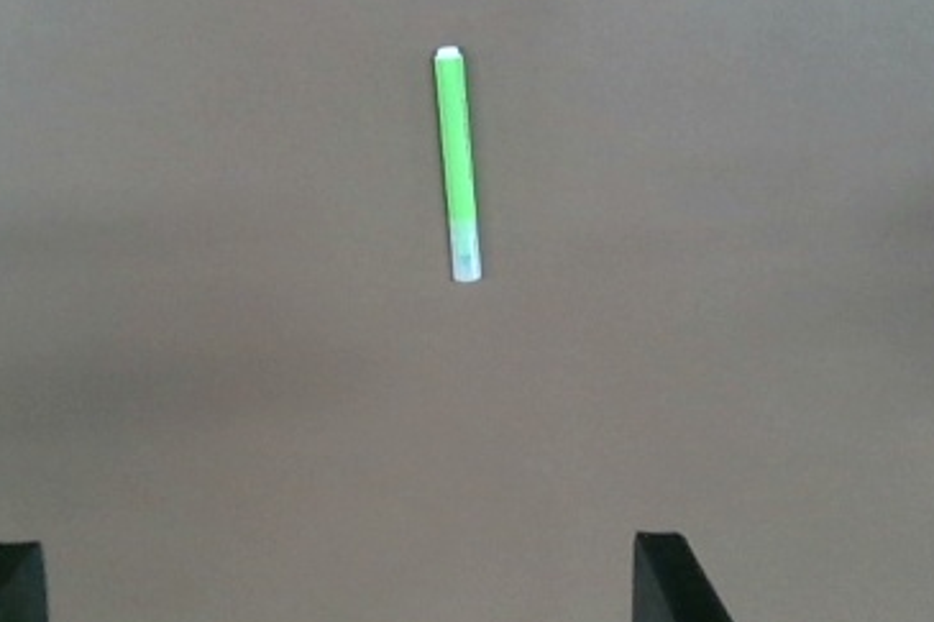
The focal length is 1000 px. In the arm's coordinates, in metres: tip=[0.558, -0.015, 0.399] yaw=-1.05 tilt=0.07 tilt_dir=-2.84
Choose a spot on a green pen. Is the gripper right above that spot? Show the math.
Green pen: at (446, 65)
Spot straight below the gripper: (400, 178)
Offset right in the picture ≈ 0.027 m
Offset up in the picture ≈ 0.064 m
Picture right, in the arm's axes = (cos(yaw), sin(yaw)) = (cos(-1.05), sin(-1.05)) = (0.498, -0.867)
Picture up, in the arm's axes = (-sin(yaw), cos(yaw)) = (0.867, 0.498)
Move = offset right * picture right + offset up * picture up = 0.027 * (0.498, -0.867) + 0.064 * (0.867, 0.498) = (0.069, 0.008) m
Goal = tip + move = (0.558, -0.015) + (0.069, 0.008) = (0.627, -0.007) m
Length of the move = sqrt(0.069^2 + 0.008^2) = 0.069 m
Lined up (within 0.02 m)? 0.069 >= 0.02, so no
